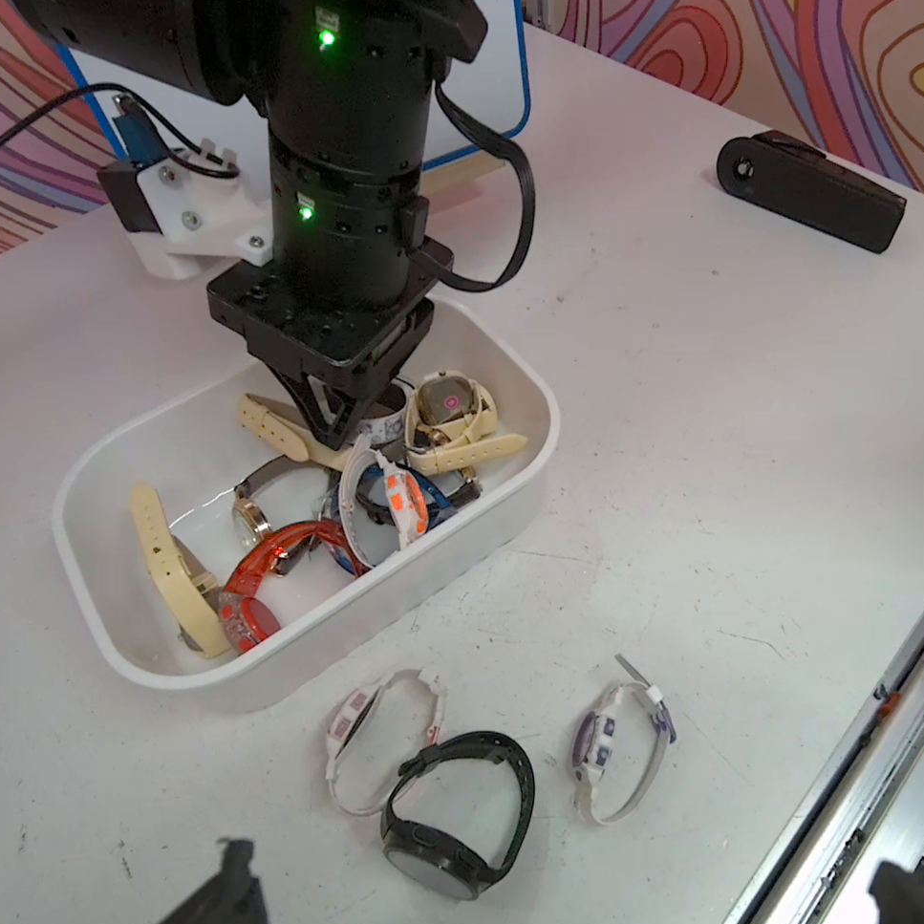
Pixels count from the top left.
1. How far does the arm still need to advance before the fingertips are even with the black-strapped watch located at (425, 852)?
11.4 centimetres
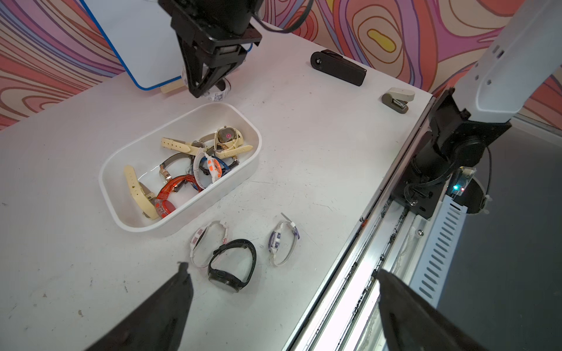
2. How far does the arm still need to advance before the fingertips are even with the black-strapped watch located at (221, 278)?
10.3 centimetres
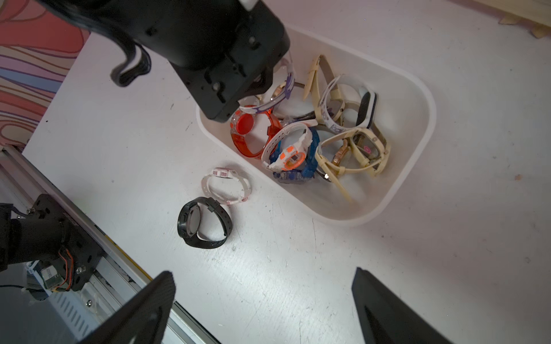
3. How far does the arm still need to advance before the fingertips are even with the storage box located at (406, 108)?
15.7 centimetres
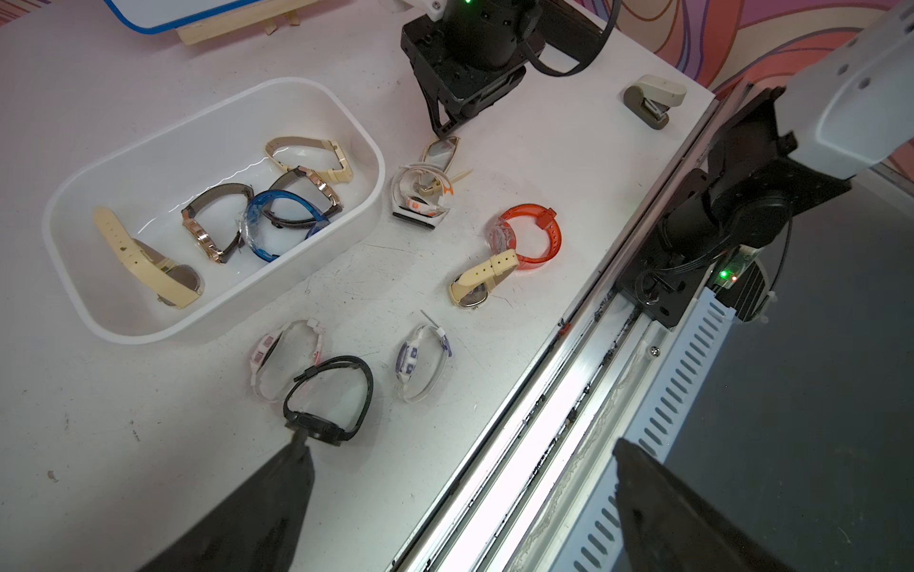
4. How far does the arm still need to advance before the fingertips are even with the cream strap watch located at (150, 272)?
16.5 centimetres
